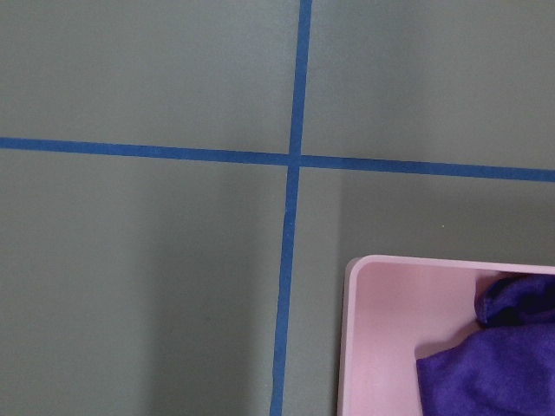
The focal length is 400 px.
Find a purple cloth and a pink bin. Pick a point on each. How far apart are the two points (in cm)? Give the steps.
Purple cloth: pixel (515, 301), depth ~ 30.4 cm
Pink bin: pixel (408, 305), depth ~ 32.8 cm
Gap in the image plane ~ 7.5 cm
Depth gap = 32.8 - 30.4 = 2.4 cm
Distance = sqrt(gap in the image plane**2 + depth gap**2) = sqrt(7.5**2 + 2.4**2) = 7.9 cm
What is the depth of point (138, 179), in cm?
34.8
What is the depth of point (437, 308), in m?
0.327
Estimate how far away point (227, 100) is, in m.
0.348
